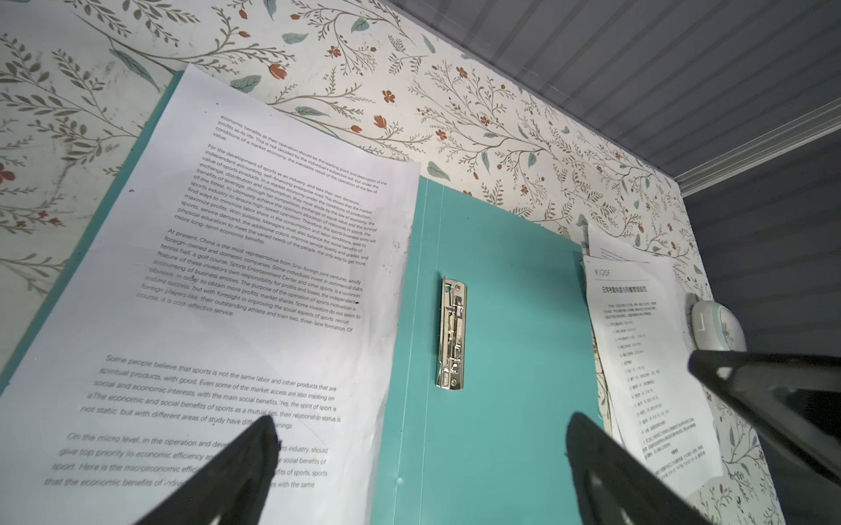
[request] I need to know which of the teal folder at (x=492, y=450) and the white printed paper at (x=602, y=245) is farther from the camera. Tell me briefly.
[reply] The more distant is the white printed paper.
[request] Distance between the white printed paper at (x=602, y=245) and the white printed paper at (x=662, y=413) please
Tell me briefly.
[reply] ~231 mm
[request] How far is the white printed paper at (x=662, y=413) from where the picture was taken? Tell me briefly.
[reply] It's about 404 mm away.
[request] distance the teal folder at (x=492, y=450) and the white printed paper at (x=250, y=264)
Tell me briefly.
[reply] About 256 mm, straight-line.
